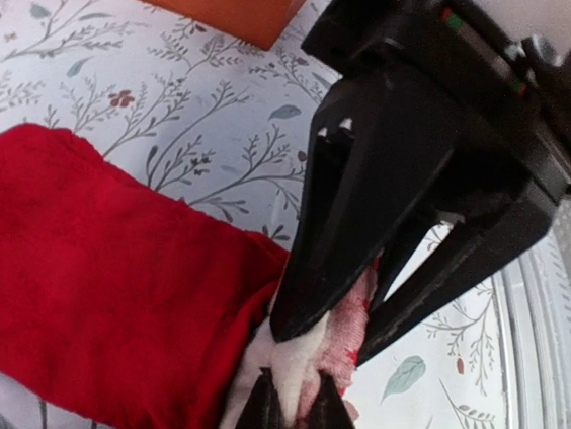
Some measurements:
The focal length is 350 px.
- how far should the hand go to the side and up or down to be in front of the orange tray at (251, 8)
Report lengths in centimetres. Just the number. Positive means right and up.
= (-3.1, +12.6)
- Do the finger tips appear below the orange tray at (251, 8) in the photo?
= yes
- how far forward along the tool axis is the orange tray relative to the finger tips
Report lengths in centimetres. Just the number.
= 19.0
